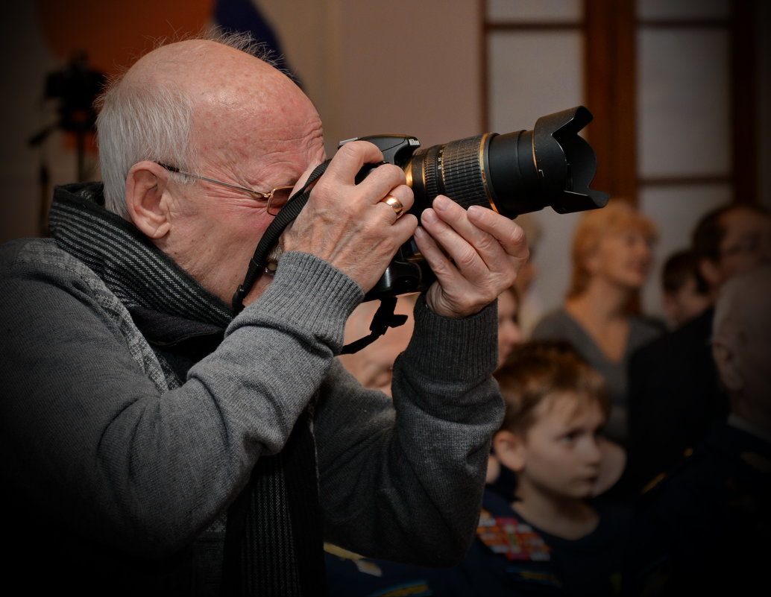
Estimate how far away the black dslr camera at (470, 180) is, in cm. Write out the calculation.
Edge pixels: (361, 138), (583, 106)
True span ≈ 21.1 cm
Span in the image = sqrt((583 - 361)^2 + (138 - 106)^2) = 224 px
Focal length ≈ 2550 px
Distance = focal length * true span / span in the image = 2550 * 21.1 / 224 = 240.2 cm
